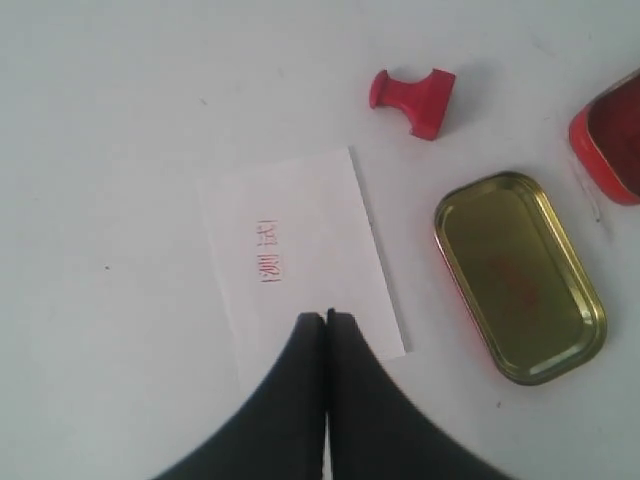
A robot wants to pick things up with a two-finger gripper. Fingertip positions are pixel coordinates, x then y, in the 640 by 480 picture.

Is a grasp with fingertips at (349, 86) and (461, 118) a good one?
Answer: Yes

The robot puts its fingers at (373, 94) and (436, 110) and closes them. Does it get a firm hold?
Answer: No

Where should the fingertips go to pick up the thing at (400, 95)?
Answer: [[360, 73], [453, 133]]

